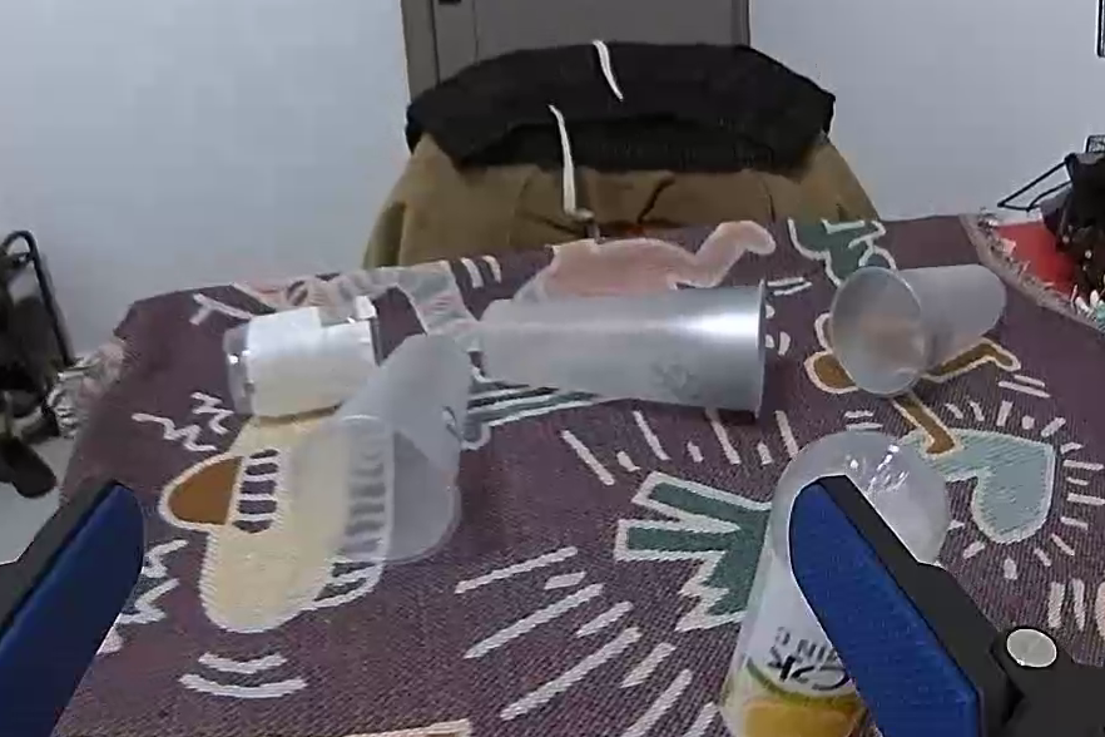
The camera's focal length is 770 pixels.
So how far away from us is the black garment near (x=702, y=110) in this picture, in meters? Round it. ~0.83 meters.
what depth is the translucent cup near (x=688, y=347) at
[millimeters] ~447 millimeters.
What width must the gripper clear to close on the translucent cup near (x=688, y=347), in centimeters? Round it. ~7 centimeters.
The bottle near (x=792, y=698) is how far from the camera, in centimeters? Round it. ~22 centimeters.
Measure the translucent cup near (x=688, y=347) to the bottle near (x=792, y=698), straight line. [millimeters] ~247 millimeters.
